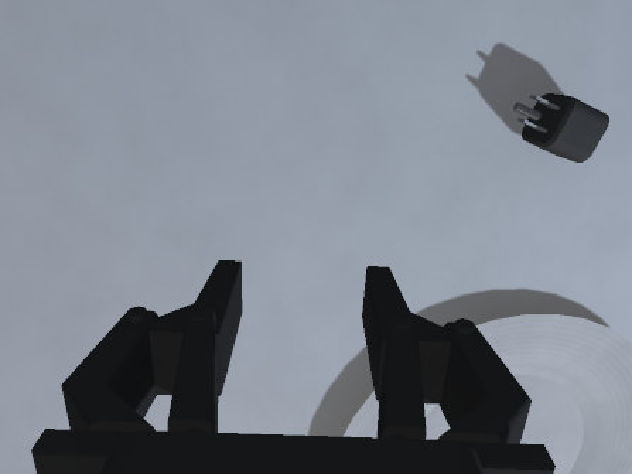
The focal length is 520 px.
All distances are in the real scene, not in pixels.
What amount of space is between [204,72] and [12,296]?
0.531ft

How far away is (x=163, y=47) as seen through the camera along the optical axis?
254 mm

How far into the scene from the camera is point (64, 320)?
0.29m

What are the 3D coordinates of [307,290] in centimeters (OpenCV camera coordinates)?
(-0.5, 3.3, 31.3)

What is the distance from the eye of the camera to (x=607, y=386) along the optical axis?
0.37 metres

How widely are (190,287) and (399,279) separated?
12.7 cm

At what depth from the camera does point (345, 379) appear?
13.40 inches

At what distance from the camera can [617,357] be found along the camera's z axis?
1.168 ft

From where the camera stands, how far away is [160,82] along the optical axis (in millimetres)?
260

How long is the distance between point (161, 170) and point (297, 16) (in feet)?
0.34

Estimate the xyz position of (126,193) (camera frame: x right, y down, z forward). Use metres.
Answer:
(-0.101, -0.023, 0.275)

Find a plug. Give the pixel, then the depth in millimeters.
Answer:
(563, 126), 269 millimeters

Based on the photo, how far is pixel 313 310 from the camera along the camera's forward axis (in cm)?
31.8

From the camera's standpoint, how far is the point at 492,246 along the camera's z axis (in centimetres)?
32.4
